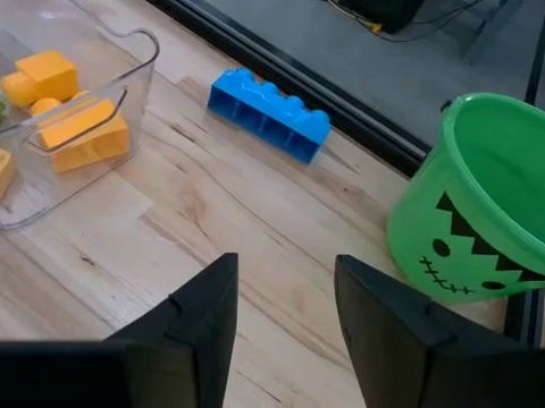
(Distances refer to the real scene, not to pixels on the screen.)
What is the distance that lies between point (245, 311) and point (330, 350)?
7.4 centimetres

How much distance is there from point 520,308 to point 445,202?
6.83 inches

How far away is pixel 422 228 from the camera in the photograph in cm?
31.3

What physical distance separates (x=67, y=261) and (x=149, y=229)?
0.212 feet

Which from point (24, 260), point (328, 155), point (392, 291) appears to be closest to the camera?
point (392, 291)

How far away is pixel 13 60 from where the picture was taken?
351 mm

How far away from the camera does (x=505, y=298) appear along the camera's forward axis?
15.07 inches

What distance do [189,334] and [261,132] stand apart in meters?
0.35

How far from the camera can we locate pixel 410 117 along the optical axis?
87.62 inches

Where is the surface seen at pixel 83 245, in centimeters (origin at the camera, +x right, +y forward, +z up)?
(-14.4, 27.4, -3.2)

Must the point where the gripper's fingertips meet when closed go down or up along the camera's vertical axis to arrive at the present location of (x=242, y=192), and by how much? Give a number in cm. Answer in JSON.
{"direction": "up", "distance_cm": 3.0}

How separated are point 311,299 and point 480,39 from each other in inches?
131.62

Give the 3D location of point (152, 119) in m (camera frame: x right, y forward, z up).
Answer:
(-0.121, 0.366, 0.085)

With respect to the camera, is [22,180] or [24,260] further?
[22,180]

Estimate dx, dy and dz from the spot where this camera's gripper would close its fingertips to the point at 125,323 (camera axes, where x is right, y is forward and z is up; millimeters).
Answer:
(-108, 144, -65)

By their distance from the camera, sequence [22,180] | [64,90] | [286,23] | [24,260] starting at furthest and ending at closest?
[286,23], [64,90], [22,180], [24,260]

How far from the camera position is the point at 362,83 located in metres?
2.28

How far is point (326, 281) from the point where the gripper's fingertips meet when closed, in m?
0.23

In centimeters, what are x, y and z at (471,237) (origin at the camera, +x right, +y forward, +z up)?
(14.5, 27.6, -2.4)

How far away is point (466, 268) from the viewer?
29.6 cm

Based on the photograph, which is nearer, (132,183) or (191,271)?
(191,271)

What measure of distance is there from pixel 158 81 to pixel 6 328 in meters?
0.28

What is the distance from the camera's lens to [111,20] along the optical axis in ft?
1.42

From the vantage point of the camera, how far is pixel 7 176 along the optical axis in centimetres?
27.4

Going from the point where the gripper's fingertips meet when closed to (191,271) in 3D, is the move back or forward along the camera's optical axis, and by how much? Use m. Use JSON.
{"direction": "forward", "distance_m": 0.181}

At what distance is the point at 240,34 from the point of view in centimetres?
46.3

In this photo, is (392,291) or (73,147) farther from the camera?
(73,147)
